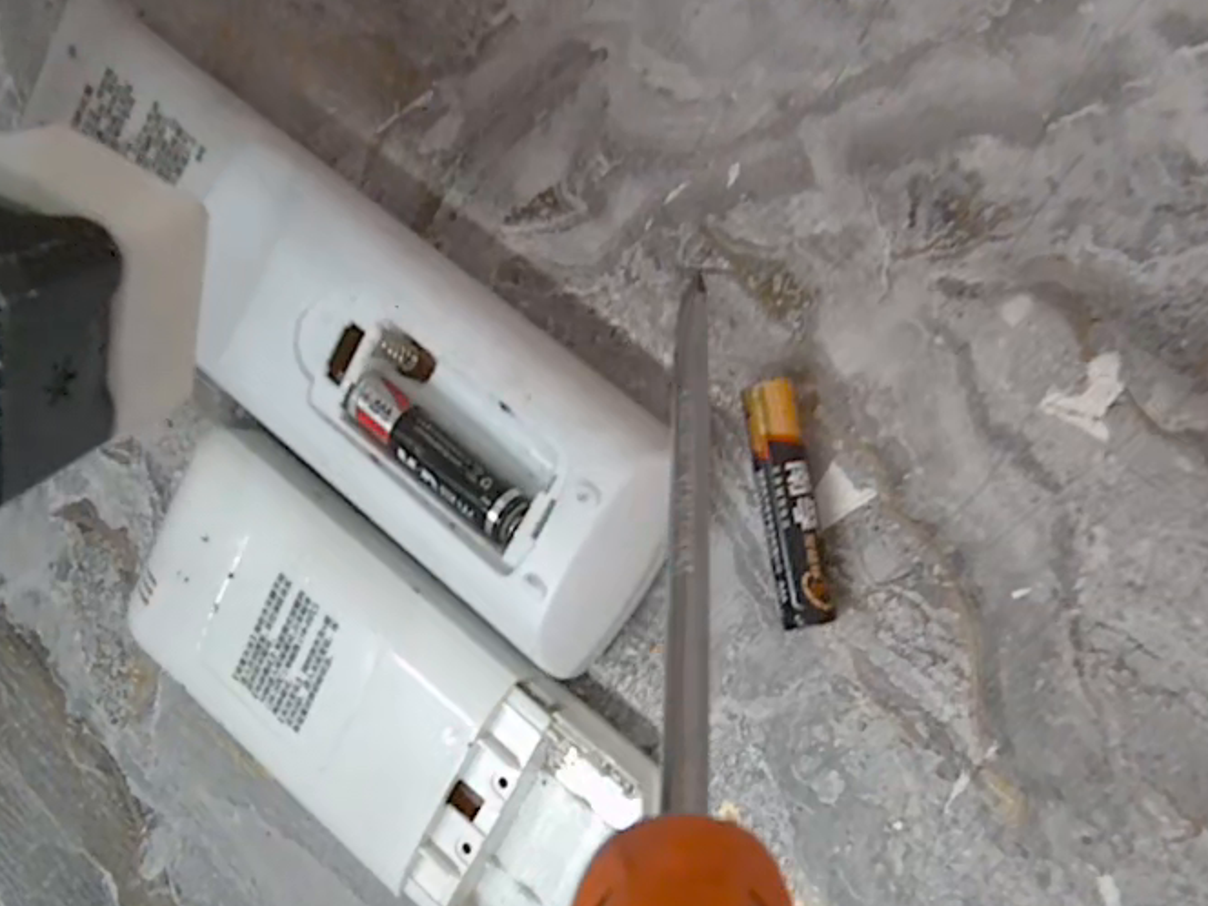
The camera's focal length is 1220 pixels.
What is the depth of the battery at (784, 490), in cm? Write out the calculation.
Actual span ≈ 4.2 cm
Edge pixels: (763, 383), (812, 625)
Apparent span = √((812 - 763)² + (625 - 383)²) = 247 px
Distance = focal length · actual span / apparent span = 1220 · 4.2 / 247 = 20.7 cm
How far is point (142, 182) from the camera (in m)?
0.167
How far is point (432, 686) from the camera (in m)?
0.246
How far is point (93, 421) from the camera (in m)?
0.164
